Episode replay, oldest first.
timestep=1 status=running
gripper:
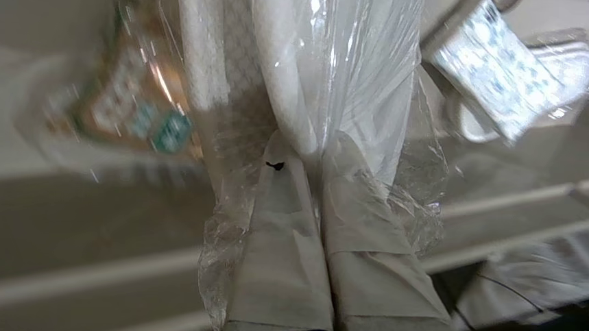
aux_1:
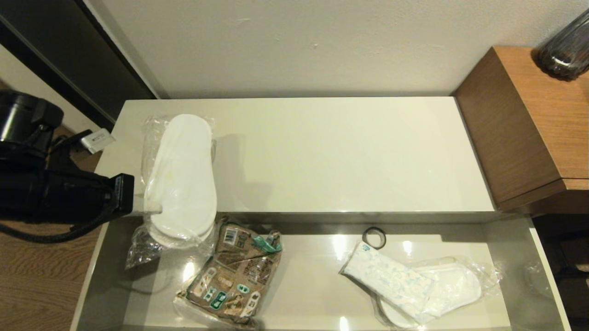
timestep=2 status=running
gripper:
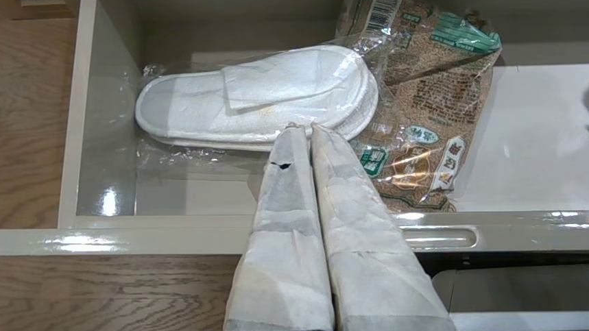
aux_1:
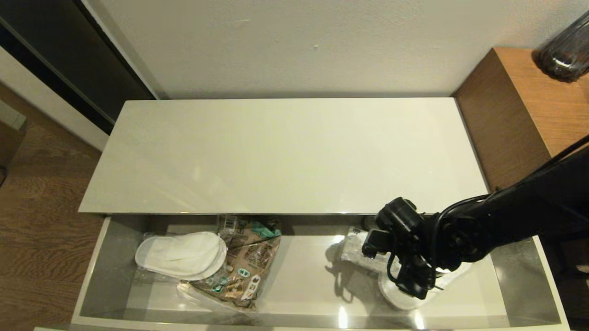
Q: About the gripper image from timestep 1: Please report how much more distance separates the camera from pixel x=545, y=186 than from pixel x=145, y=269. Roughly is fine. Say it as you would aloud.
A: twenty-six centimetres
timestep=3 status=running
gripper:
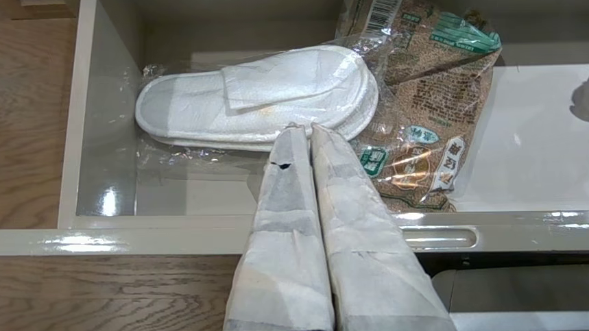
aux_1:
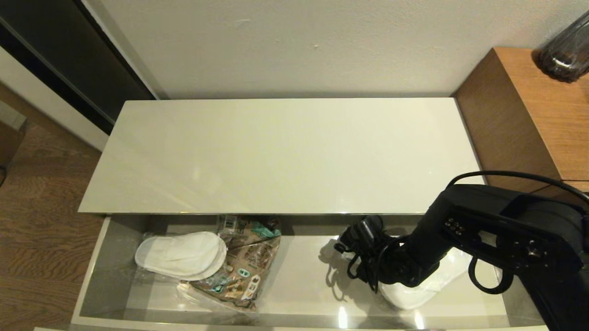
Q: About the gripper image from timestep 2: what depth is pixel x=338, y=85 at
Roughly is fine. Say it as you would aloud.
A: forty-seven centimetres
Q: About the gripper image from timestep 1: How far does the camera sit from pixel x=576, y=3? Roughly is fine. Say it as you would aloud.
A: sixty-seven centimetres
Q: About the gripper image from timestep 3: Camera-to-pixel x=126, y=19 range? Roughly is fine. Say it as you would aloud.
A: forty-nine centimetres
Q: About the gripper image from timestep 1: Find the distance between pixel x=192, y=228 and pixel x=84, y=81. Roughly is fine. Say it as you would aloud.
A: seventeen centimetres
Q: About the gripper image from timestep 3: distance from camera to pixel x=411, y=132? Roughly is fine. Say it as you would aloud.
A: forty-nine centimetres
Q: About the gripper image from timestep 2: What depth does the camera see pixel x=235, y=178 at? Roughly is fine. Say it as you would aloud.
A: fifty-three centimetres
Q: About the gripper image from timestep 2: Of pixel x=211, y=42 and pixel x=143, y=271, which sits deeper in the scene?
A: pixel x=143, y=271
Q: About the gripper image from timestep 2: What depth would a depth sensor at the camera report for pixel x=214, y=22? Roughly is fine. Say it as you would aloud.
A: fifty-seven centimetres
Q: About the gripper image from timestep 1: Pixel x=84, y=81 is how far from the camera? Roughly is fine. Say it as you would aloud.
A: thirty-eight centimetres
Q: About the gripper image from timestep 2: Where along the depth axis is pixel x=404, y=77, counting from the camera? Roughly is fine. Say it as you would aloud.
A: fifty-one centimetres
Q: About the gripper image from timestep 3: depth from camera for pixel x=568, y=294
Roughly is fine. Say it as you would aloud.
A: sixty-four centimetres
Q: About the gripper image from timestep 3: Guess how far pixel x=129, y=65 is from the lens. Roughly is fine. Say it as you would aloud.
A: fifty centimetres
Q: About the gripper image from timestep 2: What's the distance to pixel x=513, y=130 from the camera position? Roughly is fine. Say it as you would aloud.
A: fifty-six centimetres
